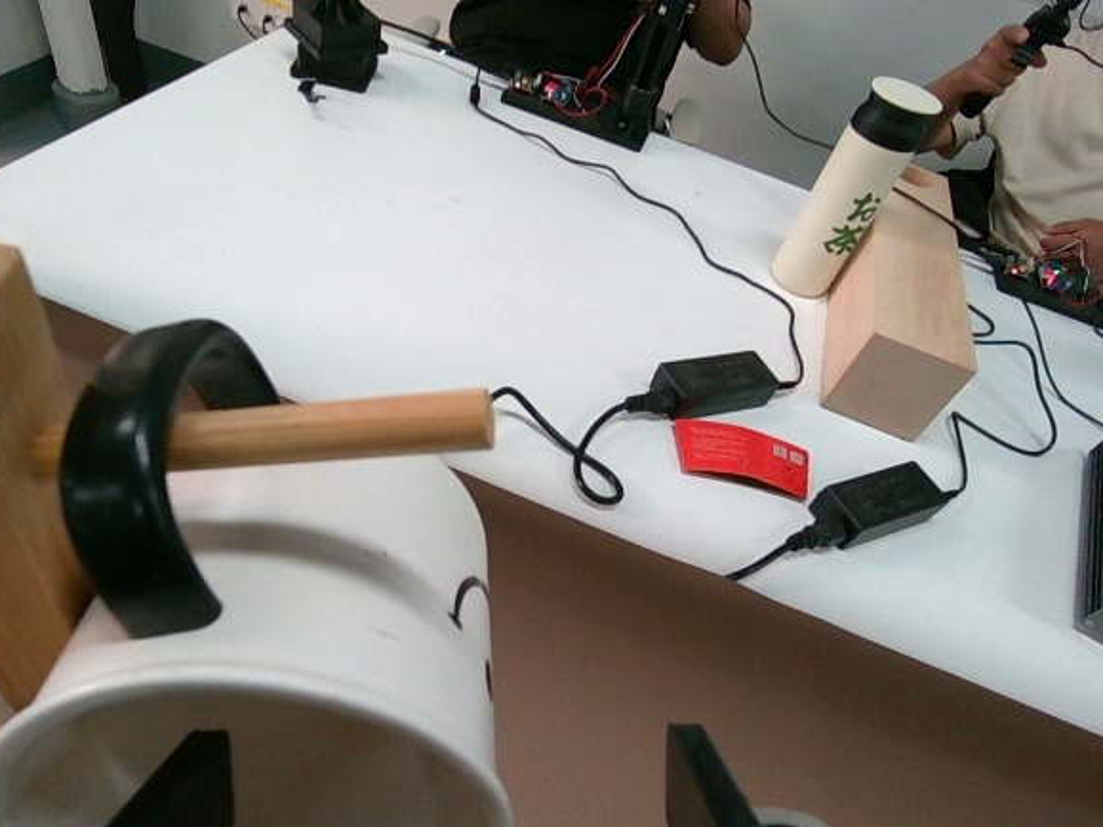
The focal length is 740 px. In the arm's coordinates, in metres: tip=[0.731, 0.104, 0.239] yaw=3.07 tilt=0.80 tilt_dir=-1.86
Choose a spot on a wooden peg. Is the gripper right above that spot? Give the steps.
Wooden peg: pixel (334, 429)
Going straight down, the gripper lands at: (453, 744)
Error right in the image ~ -0.032 m
Error up in the image ~ 0.023 m
Image right, in the arm's axes = (cos(yaw), sin(yaw)) = (cos(3.07), sin(3.07)) = (-0.997, 0.072)
Image up, in the arm's axes = (-sin(yaw), cos(yaw)) = (-0.072, -0.997)
Move = error right * image right + error up * image up = -0.032 * (-0.997, 0.072) + 0.023 * (-0.072, -0.997) = (0.030, -0.025) m
Goal = tip + move = (0.731, 0.104) + (0.030, -0.025) = (0.761, 0.079) m
Distance to move = sqrt(0.030**2 + (-0.025)**2) = 0.039 m
Lined up (within 0.02 m)? 0.039 >= 0.02, so no
